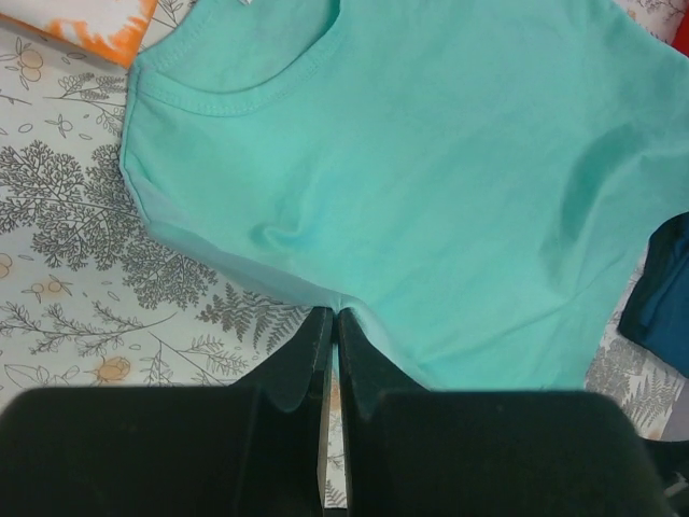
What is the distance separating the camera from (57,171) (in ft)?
0.807

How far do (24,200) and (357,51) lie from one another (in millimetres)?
241

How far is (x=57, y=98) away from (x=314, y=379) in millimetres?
248

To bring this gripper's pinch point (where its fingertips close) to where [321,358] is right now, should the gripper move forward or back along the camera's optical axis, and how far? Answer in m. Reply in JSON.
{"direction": "back", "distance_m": 0.053}

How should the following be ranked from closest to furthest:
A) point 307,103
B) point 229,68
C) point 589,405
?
point 589,405, point 229,68, point 307,103

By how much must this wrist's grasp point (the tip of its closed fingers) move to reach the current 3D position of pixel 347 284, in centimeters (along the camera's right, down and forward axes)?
(1.1, 0.0, 20.0)

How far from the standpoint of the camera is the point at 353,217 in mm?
340

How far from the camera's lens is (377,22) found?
311mm

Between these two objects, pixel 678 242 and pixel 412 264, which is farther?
pixel 678 242

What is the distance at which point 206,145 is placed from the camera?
279mm

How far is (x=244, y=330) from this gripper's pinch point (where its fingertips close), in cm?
18.6

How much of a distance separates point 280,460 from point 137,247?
0.850ft

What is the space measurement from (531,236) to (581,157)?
0.098 m

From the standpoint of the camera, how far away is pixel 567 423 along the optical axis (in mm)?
32

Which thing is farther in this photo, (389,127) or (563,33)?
(563,33)

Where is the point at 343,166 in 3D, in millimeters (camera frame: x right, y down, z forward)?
(6, -74, 326)

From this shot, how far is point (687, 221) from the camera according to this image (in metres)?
0.515

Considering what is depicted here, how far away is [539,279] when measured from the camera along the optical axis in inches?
17.69

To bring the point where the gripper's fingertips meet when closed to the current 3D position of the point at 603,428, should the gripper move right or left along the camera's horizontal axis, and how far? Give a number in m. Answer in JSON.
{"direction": "right", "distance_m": 0.022}

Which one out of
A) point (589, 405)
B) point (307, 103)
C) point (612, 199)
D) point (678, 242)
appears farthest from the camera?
point (678, 242)

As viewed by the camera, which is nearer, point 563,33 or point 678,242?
point 563,33

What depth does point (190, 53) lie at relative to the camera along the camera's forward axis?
263mm

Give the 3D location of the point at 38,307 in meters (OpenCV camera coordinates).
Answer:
(-0.183, 0.028, 0.256)

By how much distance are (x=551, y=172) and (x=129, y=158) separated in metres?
0.384

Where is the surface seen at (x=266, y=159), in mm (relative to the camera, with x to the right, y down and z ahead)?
(-49, -72, 298)

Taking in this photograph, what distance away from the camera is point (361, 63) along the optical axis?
313mm

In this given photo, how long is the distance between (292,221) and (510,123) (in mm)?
229
